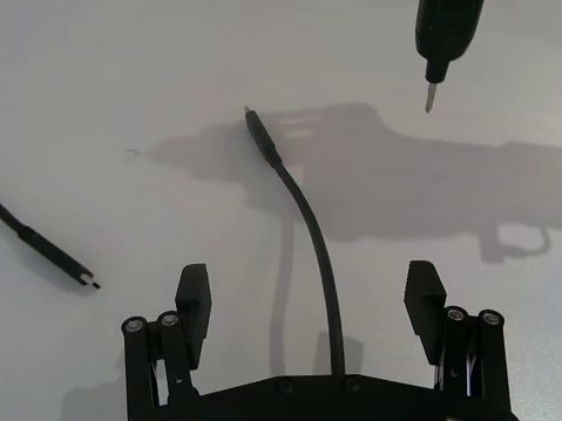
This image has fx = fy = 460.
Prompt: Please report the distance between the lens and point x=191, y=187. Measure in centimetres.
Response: About 22.7 cm

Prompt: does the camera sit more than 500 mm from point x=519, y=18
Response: No

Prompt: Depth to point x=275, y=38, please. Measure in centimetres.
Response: About 31.0 cm

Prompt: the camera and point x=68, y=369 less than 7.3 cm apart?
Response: No

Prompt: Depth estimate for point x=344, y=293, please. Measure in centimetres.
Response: About 19.9 cm

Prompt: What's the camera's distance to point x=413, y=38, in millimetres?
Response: About 324 mm

